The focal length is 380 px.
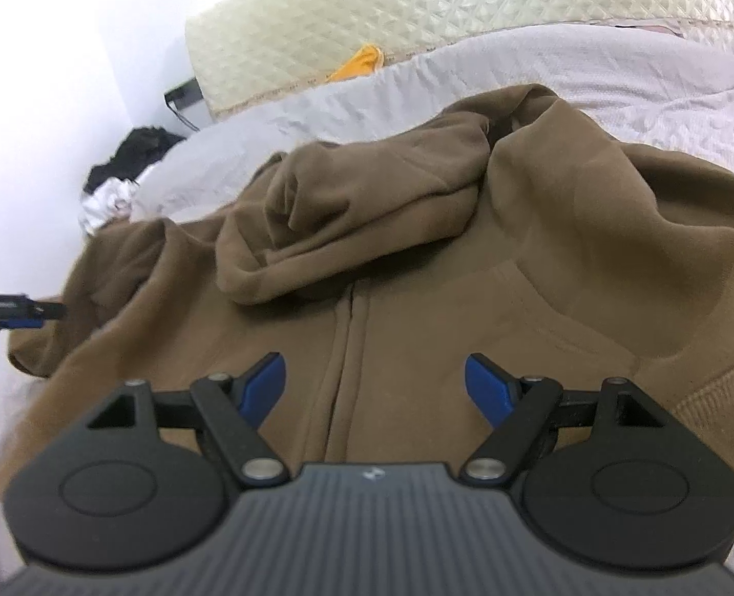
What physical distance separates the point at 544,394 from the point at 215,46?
1.19 metres

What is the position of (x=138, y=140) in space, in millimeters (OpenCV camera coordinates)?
(-787, -524, 1036)

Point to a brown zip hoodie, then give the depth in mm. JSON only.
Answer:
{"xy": [421, 285], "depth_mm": 273}

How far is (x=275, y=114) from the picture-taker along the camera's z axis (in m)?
0.74

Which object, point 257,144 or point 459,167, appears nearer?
point 459,167

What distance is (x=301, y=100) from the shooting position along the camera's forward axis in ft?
2.37

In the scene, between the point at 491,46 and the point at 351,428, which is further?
the point at 491,46

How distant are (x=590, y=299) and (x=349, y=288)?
175 mm

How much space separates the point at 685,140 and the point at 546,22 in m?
0.53

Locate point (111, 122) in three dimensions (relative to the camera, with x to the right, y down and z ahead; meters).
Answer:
(-0.947, -0.627, 1.038)

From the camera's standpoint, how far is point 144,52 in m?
0.95

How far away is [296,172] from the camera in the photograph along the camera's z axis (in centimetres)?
26.1

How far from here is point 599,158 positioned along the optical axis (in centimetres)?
17.0

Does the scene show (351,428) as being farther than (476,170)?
No

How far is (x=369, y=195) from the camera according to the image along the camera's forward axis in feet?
0.86

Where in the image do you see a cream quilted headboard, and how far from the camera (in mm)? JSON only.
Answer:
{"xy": [421, 8], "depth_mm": 704}

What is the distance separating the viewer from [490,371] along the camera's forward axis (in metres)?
0.11

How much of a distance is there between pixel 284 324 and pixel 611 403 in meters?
0.24

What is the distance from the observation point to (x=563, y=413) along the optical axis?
0.08 metres
